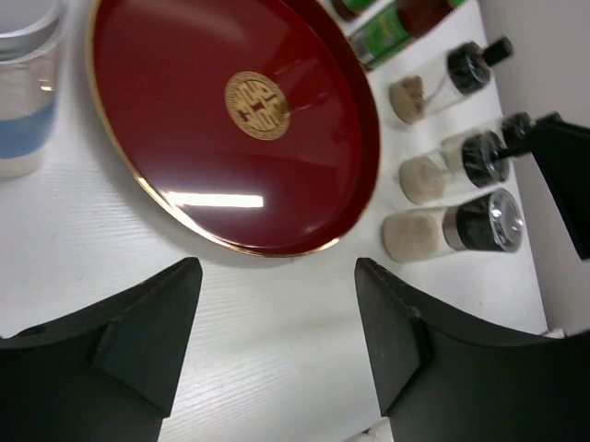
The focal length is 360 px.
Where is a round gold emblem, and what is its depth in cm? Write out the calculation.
Location: (256, 103)
Endpoints: (230, 78), (284, 133)
Size in the image = √((284 − 230)² + (133 − 78)²) = 77 px
Actual size ≈ 7.2 cm
Distance from the camera = focal length × actual size ÷ size in the image = 360 × 7.2 ÷ 77 = 33.7 cm
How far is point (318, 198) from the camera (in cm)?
37.5
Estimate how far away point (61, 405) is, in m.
0.06
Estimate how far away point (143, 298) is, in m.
0.10
